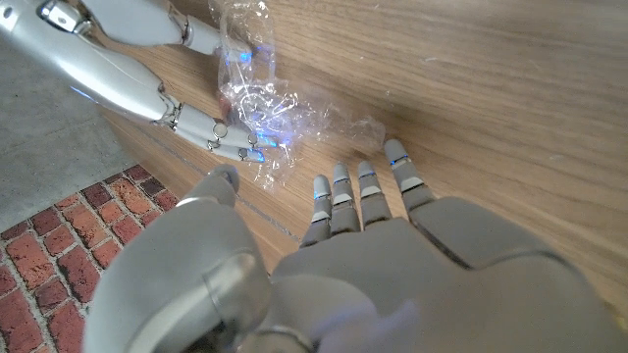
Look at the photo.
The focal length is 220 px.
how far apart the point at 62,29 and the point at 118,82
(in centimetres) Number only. 4.3
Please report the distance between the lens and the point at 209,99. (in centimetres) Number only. 33.7
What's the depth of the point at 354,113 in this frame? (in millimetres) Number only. 197
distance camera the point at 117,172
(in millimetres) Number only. 872
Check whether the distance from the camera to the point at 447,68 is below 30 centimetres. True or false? True
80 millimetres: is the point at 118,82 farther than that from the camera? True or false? True
